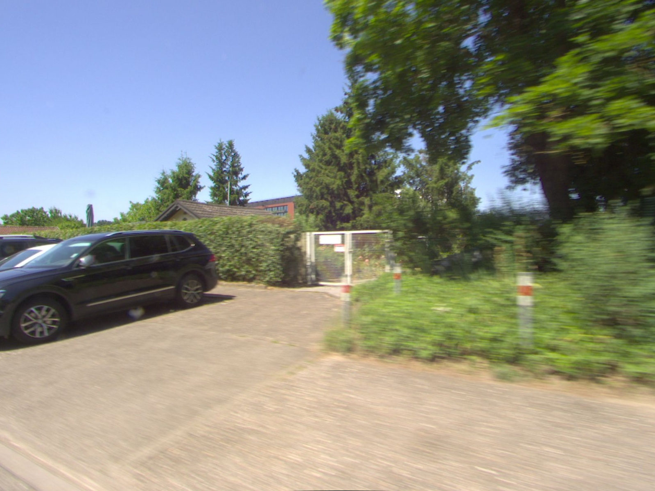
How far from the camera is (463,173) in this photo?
28395mm

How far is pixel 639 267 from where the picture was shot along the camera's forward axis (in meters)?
4.03

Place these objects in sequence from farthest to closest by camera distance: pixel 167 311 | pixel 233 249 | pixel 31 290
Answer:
pixel 233 249 > pixel 167 311 > pixel 31 290

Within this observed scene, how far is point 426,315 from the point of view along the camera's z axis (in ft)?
15.7

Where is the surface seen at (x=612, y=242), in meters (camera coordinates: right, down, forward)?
(2.95, -0.03, 4.09)

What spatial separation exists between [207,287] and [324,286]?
356cm

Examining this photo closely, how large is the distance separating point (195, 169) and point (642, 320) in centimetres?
4437

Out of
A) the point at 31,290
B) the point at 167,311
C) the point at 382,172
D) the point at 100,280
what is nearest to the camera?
the point at 31,290

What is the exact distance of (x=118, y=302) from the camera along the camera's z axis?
7261 millimetres

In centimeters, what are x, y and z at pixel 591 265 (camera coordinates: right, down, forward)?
(287, 21, 430)

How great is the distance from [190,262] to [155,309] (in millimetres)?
1161

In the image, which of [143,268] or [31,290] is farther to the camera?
[143,268]

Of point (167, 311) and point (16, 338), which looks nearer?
point (16, 338)

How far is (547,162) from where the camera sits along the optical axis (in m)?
7.72

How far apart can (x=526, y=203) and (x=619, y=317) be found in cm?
379

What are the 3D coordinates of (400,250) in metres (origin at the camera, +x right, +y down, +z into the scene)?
(1.83, 0.13, 9.91)

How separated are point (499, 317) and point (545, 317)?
0.51m

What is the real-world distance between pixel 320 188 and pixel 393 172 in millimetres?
4647

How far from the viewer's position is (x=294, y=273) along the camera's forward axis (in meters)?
11.5

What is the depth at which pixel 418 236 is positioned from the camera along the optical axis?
29.5ft

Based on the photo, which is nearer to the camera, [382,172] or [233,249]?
[233,249]

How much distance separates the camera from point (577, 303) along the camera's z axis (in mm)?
4330

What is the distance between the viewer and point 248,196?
5214 cm
